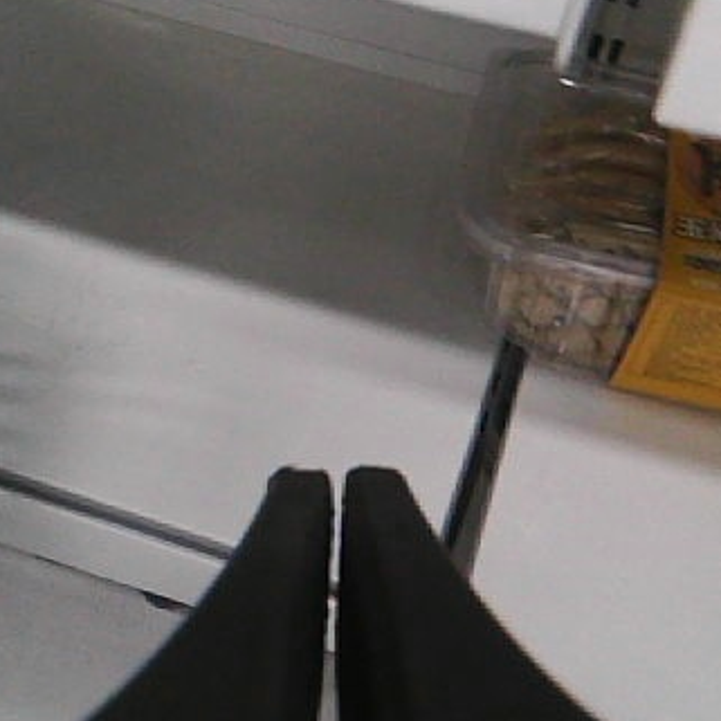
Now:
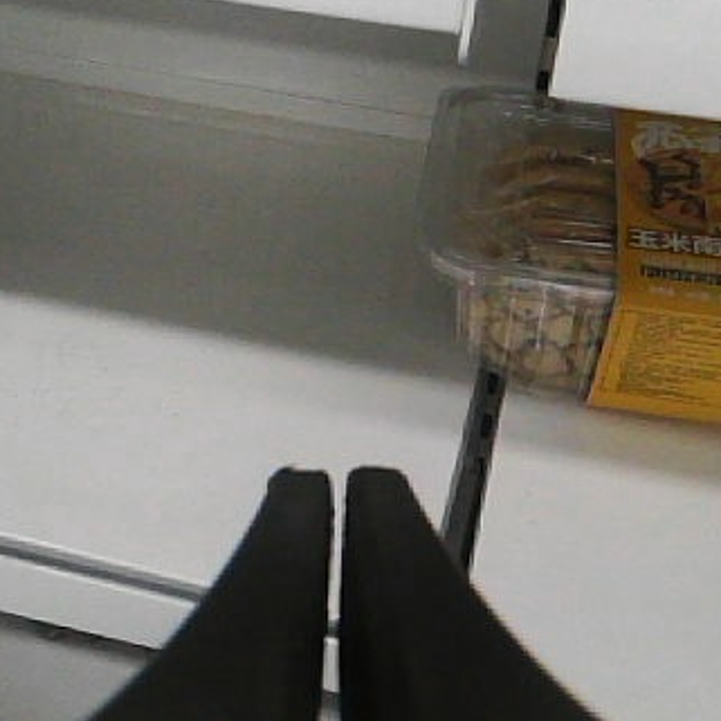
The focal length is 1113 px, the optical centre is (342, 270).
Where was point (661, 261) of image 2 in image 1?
[706, 253]
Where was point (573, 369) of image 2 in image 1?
[601, 349]
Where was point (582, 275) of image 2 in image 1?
[623, 259]
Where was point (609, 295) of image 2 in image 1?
[649, 282]
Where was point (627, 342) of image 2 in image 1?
[661, 330]
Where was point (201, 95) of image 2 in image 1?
[239, 26]
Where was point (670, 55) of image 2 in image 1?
out of view
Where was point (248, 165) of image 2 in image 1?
[283, 104]
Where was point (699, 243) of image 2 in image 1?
out of view
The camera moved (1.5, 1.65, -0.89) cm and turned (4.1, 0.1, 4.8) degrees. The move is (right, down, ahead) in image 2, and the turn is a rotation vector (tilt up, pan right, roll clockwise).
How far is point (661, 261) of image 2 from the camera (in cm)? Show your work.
In image 1: (706, 253)
Lens distortion: small
With the camera's turn undone = (706, 253) rotated by (-4.1, -0.1, -4.8) degrees = (705, 302)
Parallax in x = 705 - 661 = 44 px
Pixels from centre = 705 - 342 = 363 px
Depth = (focal length * move right - pixels from centre * move ahead) / parallax = (1113 * 1.5 - 363 * (-0.89)) / 44 = (1669.5 - (-323.07)) / 44 = 1992.57 / 44 = 45.3 cm
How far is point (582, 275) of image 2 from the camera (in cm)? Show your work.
In image 1: (623, 259)
Lens distortion: small
With the camera's turn undone = (623, 259) rotated by (-4.1, -0.1, -4.8) degrees = (623, 315)
Parallax in x = 623 - 582 = 41 px
Pixels from centre = 623 - 342 = 281 px
Depth = (focal length * move right - pixels from centre * move ahead) / parallax = (1113 * 1.5 - 281 * (-0.89)) / 41 = (1669.5 - (-250.09)) / 41 = 1919.59 / 41 = 46.8 cm
